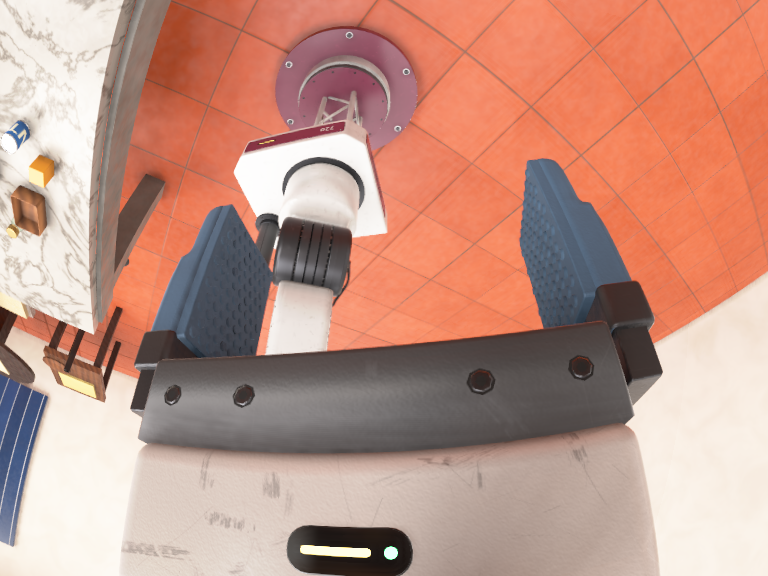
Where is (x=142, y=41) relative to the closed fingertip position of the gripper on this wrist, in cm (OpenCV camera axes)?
(-48.1, -46.9, 43.1)

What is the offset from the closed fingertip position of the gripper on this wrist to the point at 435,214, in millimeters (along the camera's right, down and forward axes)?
(261, -349, 1803)

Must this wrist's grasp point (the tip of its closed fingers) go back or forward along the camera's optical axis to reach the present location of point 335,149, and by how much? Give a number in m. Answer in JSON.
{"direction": "forward", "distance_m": 0.736}

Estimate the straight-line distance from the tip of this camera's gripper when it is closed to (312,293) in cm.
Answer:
64.8

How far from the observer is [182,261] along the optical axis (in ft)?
0.352

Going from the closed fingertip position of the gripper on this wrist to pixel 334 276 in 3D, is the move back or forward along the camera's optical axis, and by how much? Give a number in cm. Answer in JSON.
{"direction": "forward", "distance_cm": 64.1}

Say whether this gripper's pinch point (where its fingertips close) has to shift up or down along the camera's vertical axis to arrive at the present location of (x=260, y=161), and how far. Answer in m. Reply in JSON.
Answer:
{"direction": "up", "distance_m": 0.287}

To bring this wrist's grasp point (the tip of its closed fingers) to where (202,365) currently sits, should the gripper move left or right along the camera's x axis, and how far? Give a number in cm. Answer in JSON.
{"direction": "left", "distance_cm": 3.7}

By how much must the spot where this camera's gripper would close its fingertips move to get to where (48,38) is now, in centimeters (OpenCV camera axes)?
(-63.4, -45.0, 29.8)

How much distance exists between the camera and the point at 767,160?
4.665 ft

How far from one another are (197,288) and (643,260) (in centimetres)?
272.5

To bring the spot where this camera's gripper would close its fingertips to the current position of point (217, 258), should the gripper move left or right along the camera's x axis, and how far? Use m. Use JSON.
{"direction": "left", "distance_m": 0.049}

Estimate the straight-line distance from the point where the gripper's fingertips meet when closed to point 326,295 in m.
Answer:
0.650

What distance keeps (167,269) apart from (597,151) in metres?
2.571

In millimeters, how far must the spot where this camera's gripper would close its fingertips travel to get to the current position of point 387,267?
2129

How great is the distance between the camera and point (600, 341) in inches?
2.42

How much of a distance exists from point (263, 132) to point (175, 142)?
0.447m

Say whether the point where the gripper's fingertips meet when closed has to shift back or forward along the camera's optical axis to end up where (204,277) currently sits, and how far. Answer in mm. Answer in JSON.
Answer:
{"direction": "back", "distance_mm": 28}

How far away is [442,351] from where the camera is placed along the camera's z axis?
0.219ft

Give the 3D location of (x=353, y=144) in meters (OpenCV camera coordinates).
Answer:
(-0.070, -0.332, 0.856)
